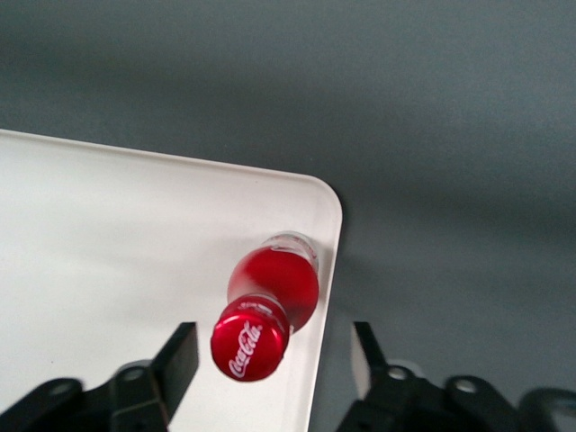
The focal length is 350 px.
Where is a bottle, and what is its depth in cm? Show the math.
Pixel: (273, 285)
Opposite edges: (229, 282), (299, 328)
Span in pixels = sqrt((299 - 229)**2 + (328 - 282)**2) = 84 px
Physical span ~ 4.2 cm
Distance = focal length * physical span / span in pixels = 350 * 4.2 / 84 = 17.5 cm
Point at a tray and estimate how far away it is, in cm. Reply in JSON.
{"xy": [122, 242], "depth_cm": 30.9}
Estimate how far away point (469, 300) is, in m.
0.30
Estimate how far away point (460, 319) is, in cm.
30.1
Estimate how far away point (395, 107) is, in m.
0.30
